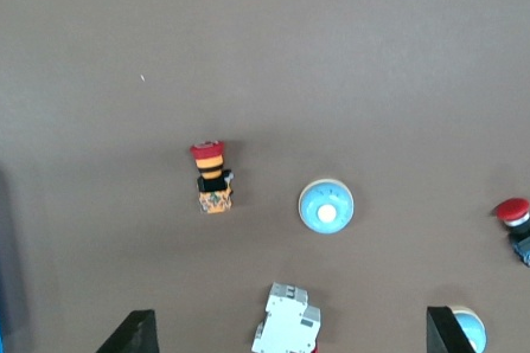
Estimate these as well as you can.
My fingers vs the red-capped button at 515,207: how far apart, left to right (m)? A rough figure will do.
Should be 0.24 m to the right.
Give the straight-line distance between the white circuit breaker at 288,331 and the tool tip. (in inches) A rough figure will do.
About 15 in.
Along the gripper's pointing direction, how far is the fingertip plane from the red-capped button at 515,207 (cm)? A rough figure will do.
35 cm or so.
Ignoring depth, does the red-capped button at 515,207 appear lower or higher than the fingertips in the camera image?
In the camera image, the red-capped button at 515,207 appears higher than the fingertips.
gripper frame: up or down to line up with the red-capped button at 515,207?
The gripper should go down.
